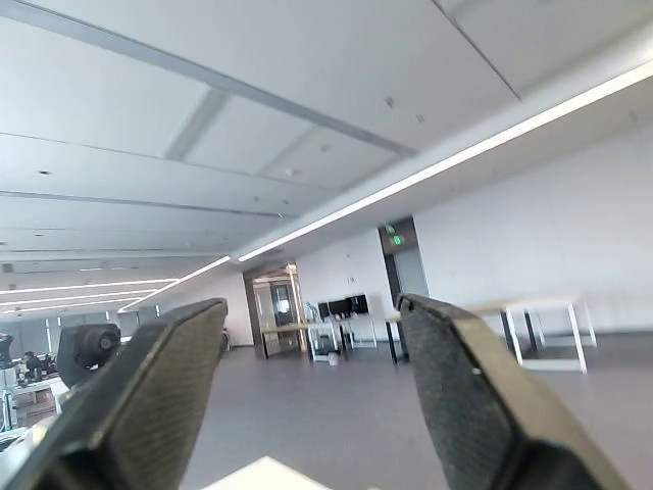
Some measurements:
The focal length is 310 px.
distance camera the spot at pixel [40, 82]
A rough figure will do.
Answer: ~1623 mm
Does the gap between the lens and the spot at pixel [478, 356] exceed 29 mm? Reply YES or NO.
Answer: YES
Let me know the depth of the spot at pixel [89, 414]. A rough figure will do.
Answer: ~53 mm
Seen from the camera, which is farther off, the spot at pixel [471, 422] or the spot at pixel [129, 21]?
Answer: the spot at pixel [129, 21]
